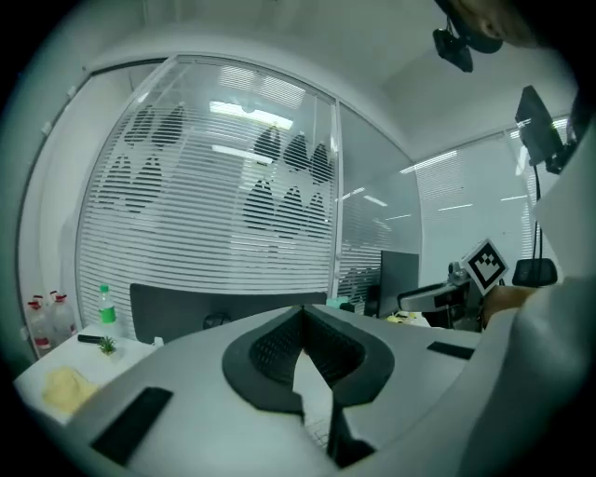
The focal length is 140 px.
Query: the depth at pixel (318, 129) (mm)?
Result: 760 millimetres
Query: At what distance from the camera does pixel (248, 307) appear (mm)?
Result: 466 millimetres
Query: Under 900 millimetres from the camera, pixel (295, 267)?
Result: yes
Query: How far off is pixel (217, 217) from whoever took this picture (mm)?
Result: 518 millimetres
